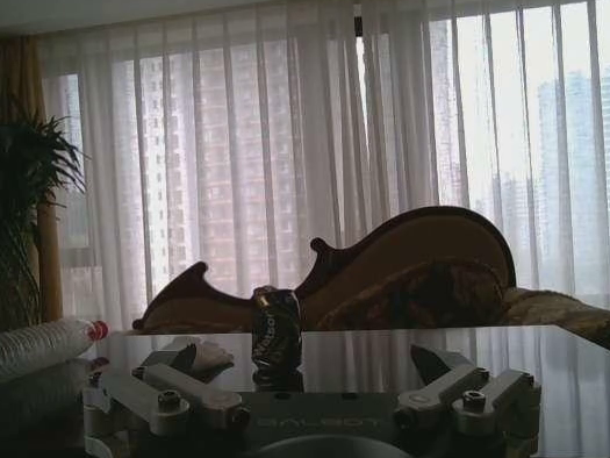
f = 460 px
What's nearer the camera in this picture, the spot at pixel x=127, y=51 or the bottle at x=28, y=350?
Closer: the bottle at x=28, y=350
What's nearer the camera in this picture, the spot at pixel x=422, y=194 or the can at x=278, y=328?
Closer: the can at x=278, y=328
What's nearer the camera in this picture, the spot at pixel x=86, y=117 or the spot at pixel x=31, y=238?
Closer: the spot at pixel x=31, y=238
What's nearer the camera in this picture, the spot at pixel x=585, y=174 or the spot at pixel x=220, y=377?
Closer: the spot at pixel x=220, y=377
